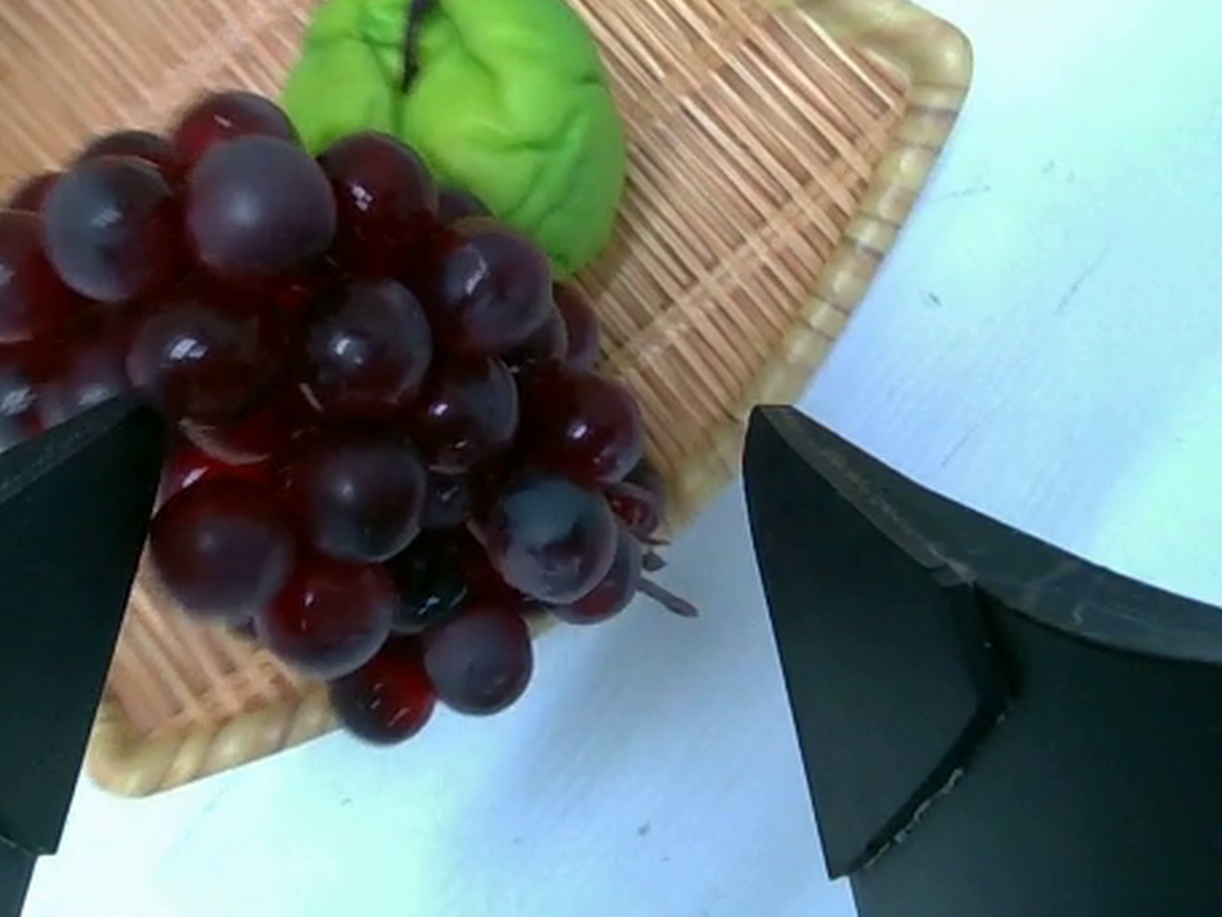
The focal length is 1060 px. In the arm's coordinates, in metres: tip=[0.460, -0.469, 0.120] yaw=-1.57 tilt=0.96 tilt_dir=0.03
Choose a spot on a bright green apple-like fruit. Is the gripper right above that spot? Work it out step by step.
Bright green apple-like fruit: at (464, 97)
Going straight down, the gripper lands at: (448, 425)
Error right in the picture ≈ 0.001 m
Error up in the picture ≈ 0.055 m
Picture right, in the arm's axes = (cos(yaw), sin(yaw)) = (cos(-1.57), sin(-1.57)) = (0.001, -1.000)
Picture up, in the arm's axes = (-sin(yaw), cos(yaw)) = (1.000, 0.001)
Move = error right × picture right + error up × picture up = 0.001 × (0.001, -1.000) + 0.055 × (1.000, 0.001) = (0.055, -0.001) m
Goal = tip + move = (0.460, -0.469) + (0.055, -0.001) = (0.515, -0.470) m
Distance to move = √(0.055² + (-0.001)²) = 0.055 m
Lined up (within 0.02 m)? 0.055 ≥ 0.02, so no
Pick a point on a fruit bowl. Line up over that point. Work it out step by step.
Fruit bowl: at (829, 54)
Going straight down, the gripper lands at: (448, 425)
Error right in the picture ≈ 0.074 m
Error up in the picture ≈ 0.075 m
Picture right, in the arm's axes = (cos(yaw), sin(yaw)) = (cos(-1.57), sin(-1.57)) = (0.001, -1.000)
Picture up, in the arm's axes = (-sin(yaw), cos(yaw)) = (1.000, 0.001)
Move = error right × picture right + error up × picture up = 0.074 × (0.001, -1.000) + 0.075 × (1.000, 0.001) = (0.075, -0.074) m
Goal = tip + move = (0.460, -0.469) + (0.075, -0.074) = (0.535, -0.543) m
Distance to move = √(0.075² + (-0.074)²) = 0.105 m
Lined up before moving (within 0.02 m)? 0.105 ≥ 0.02, so no
